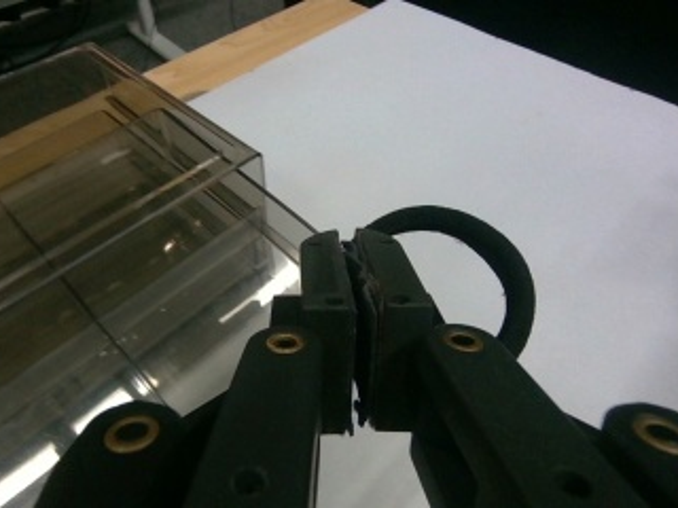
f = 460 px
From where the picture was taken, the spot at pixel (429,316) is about 0.078 m away.
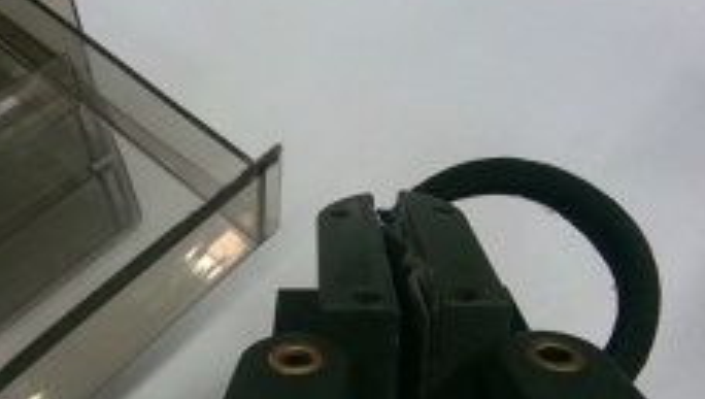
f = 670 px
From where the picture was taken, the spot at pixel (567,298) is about 0.230 m away.
